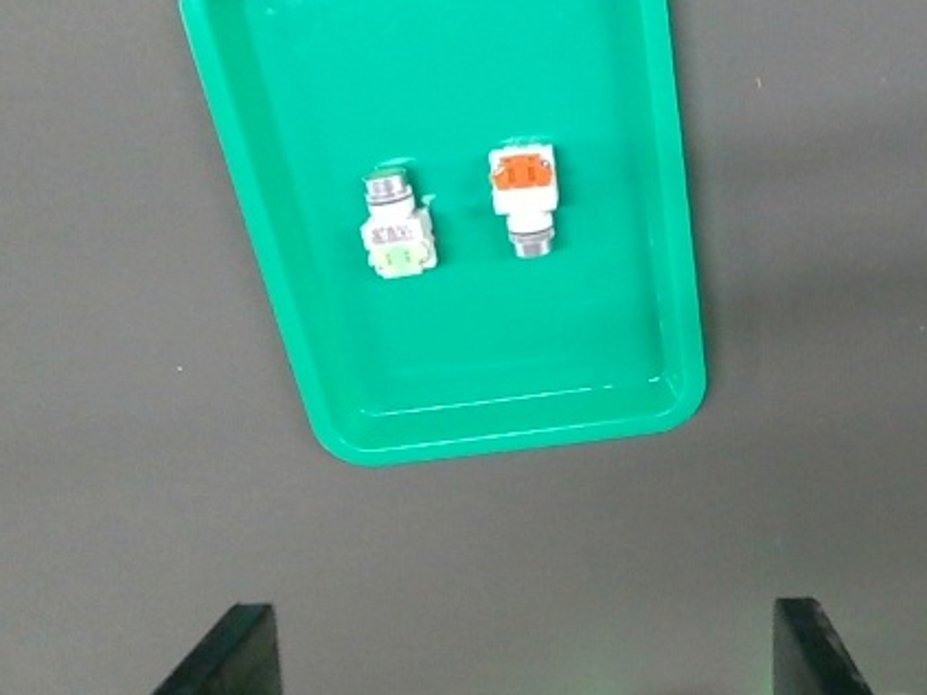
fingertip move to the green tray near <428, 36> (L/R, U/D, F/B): left: 8.0 centimeters, up: 20.6 centimeters, forward: 34.6 centimeters
